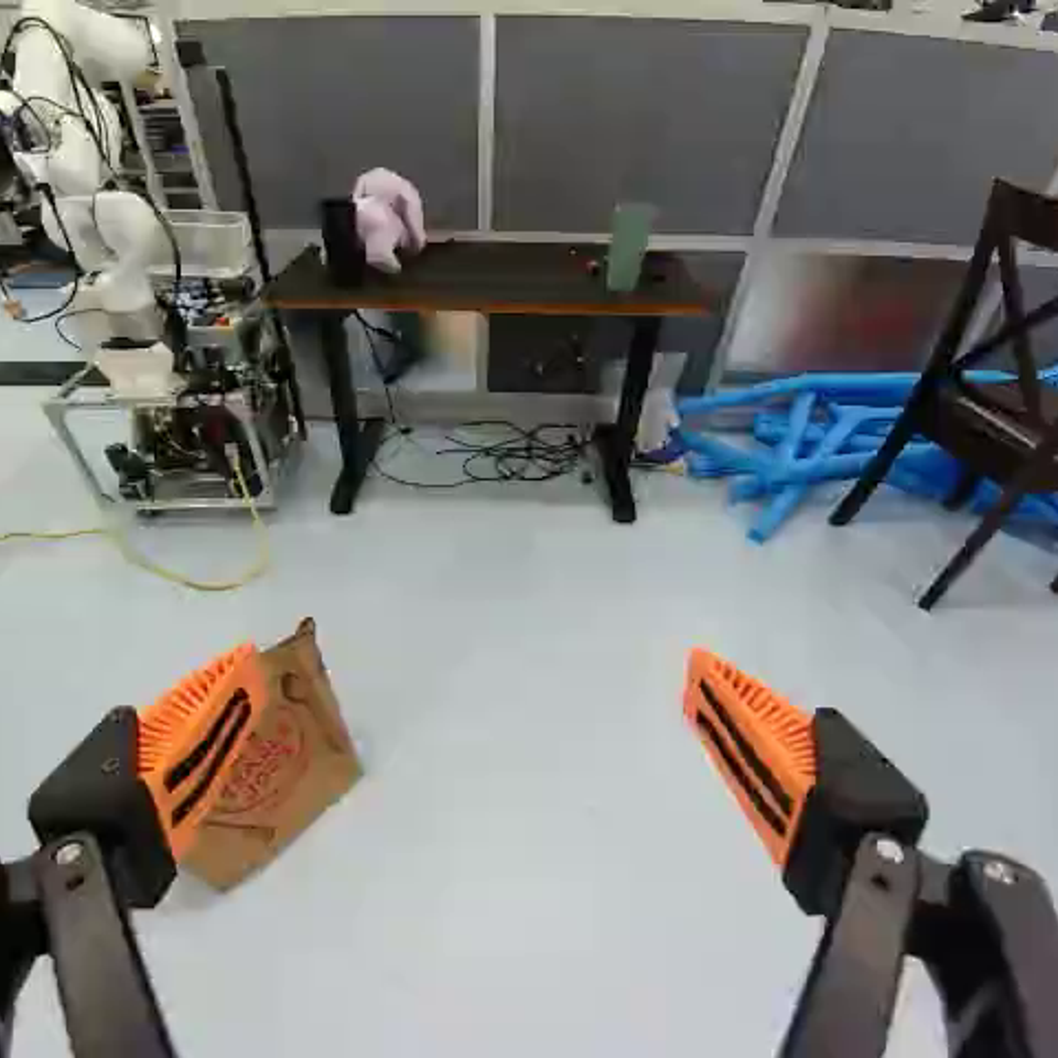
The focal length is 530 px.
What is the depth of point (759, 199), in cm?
152.7
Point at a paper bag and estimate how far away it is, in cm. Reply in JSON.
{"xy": [294, 770], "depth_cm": 91.7}
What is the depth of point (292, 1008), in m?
0.757
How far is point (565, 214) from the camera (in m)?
1.588
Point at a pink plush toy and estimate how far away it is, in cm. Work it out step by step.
Position in the image: (389, 199)
Endpoints: (383, 170), (396, 272)
Size in pixels = √((396 - 383)² + (272 - 170)²) = 103 px
Actual size ≈ 26.9 cm
Depth = focal length × actual size / size in pixels = 530 × 26.9 / 103 = 138.4 cm
